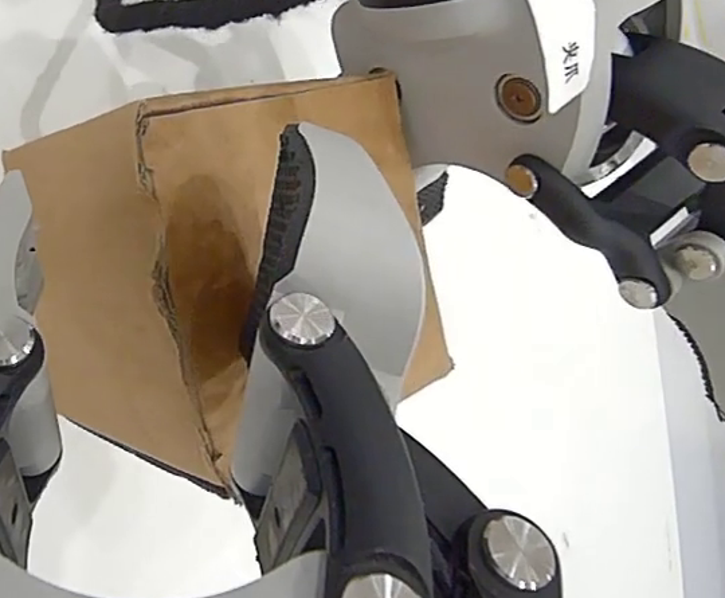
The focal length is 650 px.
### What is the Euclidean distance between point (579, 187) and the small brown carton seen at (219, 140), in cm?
Looks like 8 cm.

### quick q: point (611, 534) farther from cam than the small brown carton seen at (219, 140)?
yes

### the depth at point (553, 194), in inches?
The depth is 6 in.

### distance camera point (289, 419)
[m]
Maybe 0.09 m.

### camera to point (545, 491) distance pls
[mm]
The depth is 390 mm.

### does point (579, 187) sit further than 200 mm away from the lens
no

